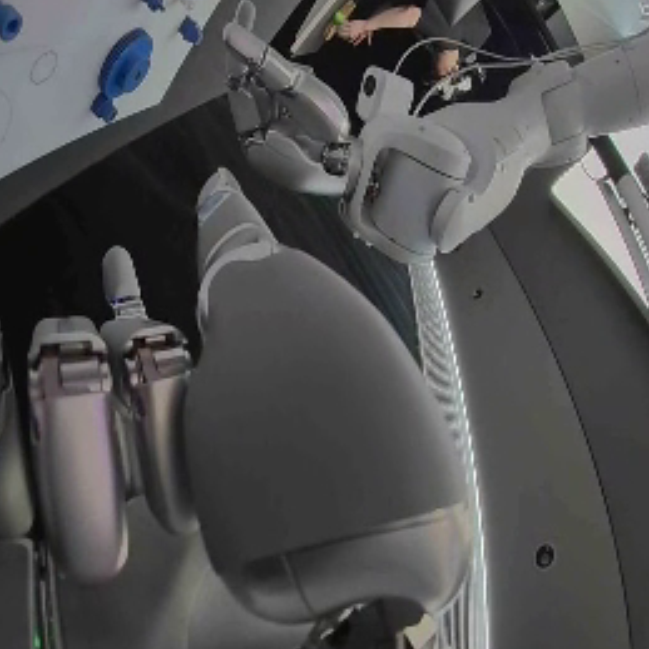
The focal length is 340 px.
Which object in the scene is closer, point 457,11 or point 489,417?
point 457,11

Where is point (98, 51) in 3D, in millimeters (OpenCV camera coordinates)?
(-164, -172, 183)

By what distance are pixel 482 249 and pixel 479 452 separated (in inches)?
50.63

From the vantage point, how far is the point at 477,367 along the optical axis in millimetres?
1935

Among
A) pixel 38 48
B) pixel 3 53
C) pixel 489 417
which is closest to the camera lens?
pixel 3 53

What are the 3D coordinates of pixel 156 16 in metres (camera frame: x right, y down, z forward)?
(-0.136, -0.224, 0.223)

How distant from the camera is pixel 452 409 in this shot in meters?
1.860

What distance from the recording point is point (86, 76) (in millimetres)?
189

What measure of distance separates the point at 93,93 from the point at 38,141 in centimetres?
6.3

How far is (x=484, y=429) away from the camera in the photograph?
1.681m

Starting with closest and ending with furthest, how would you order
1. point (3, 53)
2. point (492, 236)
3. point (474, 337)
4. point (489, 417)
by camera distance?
1. point (3, 53)
2. point (489, 417)
3. point (474, 337)
4. point (492, 236)

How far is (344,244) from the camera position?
1.882m

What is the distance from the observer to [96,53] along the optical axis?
0.181 m

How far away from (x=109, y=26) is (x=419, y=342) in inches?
93.63

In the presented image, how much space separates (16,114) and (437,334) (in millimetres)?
2376

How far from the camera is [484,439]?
64.97 inches

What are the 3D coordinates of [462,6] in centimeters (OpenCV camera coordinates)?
(72.8, -112.2, 127.2)

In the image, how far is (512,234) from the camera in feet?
7.428

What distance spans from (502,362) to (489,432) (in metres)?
0.343

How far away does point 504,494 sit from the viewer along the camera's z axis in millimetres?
1417

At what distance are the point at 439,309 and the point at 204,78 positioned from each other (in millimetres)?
2207
